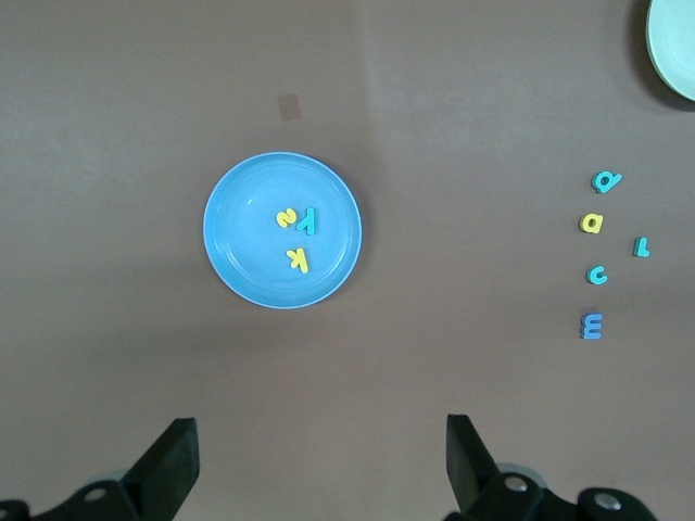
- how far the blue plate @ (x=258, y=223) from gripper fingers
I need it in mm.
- Measured from the fingertips, the blue plate @ (x=258, y=223) is 410 mm away.
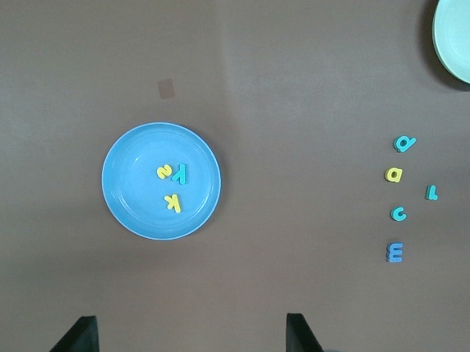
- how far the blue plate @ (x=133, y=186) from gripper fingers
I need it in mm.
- Measured from the fingertips, the blue plate @ (x=133, y=186) is 414 mm away.
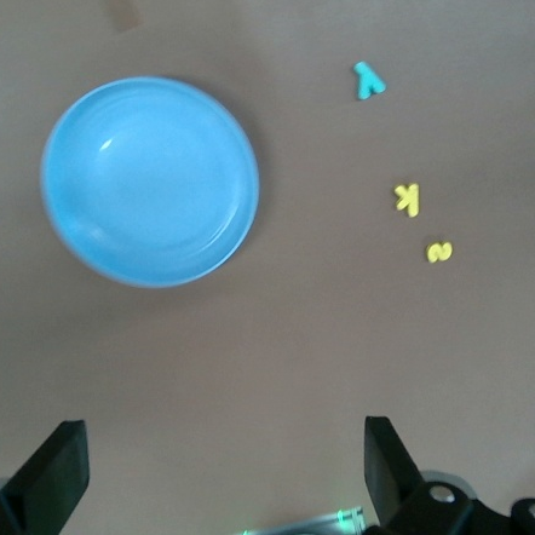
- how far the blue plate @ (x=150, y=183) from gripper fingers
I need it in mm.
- Measured from the fingertips, the blue plate @ (x=150, y=183) is 331 mm away.
